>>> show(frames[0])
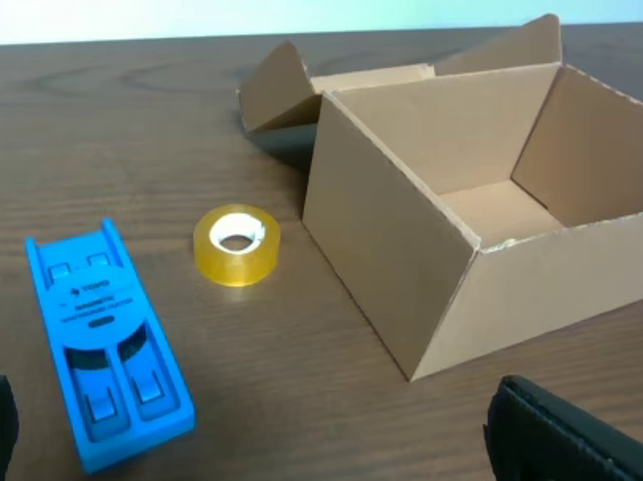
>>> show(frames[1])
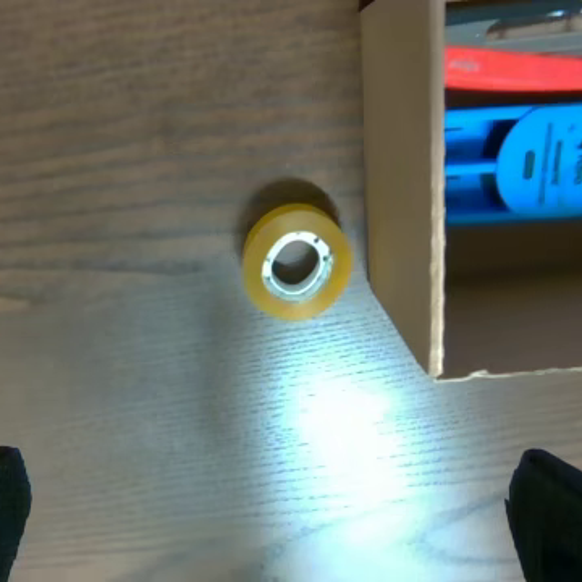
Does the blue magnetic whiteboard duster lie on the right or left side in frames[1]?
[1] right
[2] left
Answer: [1]
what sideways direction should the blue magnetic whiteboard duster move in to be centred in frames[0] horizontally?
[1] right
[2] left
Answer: [1]
